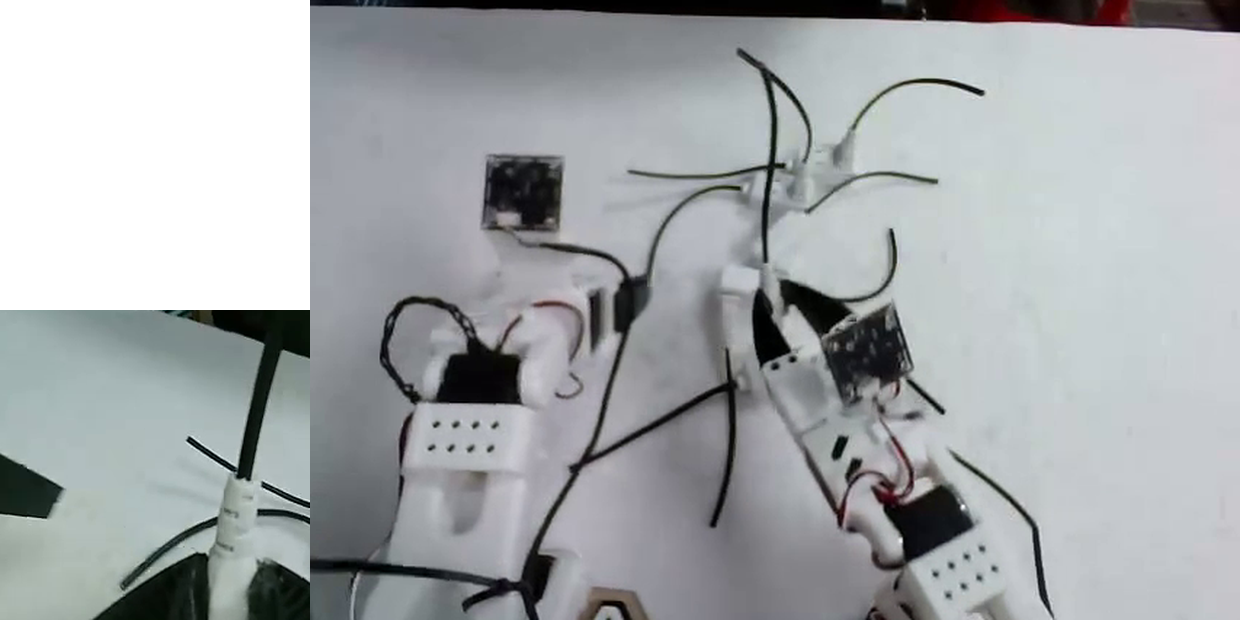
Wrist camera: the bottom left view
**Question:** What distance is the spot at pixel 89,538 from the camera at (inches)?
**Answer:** It's about 11.8 inches away.

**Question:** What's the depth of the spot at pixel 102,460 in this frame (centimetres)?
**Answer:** Maybe 35.1 centimetres.

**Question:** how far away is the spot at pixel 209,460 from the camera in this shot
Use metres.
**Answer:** 0.348 metres or so.

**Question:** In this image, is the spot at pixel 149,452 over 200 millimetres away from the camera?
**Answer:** yes

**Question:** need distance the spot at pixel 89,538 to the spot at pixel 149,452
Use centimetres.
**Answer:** Roughly 8.0 centimetres in a straight line.

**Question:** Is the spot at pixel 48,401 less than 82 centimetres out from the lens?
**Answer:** yes

